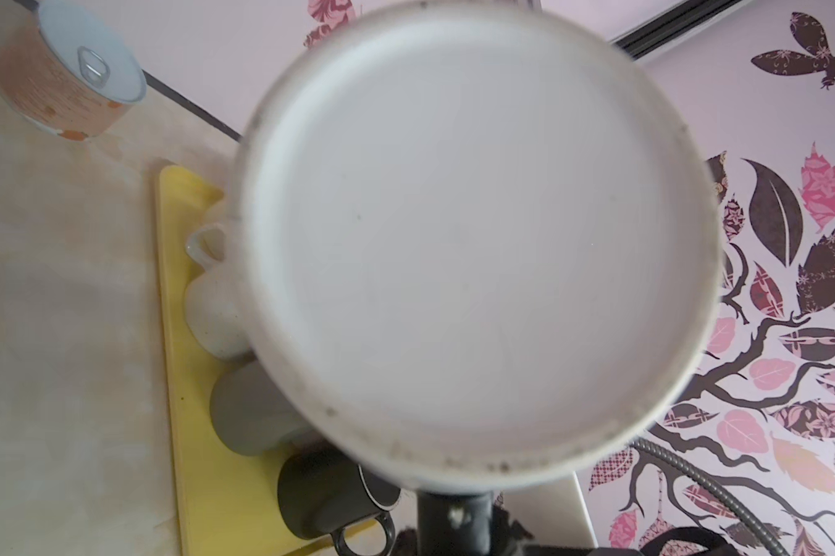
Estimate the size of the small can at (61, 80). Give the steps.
Actual size ≈ 9.2 cm
Edge pixels: (25, 117), (111, 32)
Size in the image = √((111 − 25)² + (117 − 32)²) = 121 px
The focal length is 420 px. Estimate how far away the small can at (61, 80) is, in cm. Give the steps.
Distance = focal length × actual size ÷ size in the image = 420 × 9.2 ÷ 121 = 31.9 cm
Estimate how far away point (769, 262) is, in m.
0.62
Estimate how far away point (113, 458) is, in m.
0.29
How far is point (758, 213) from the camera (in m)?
0.63
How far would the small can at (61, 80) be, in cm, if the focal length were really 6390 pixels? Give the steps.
Distance = focal length × actual size ÷ size in the image = 6390 × 9.2 ÷ 121 = 485.9 cm
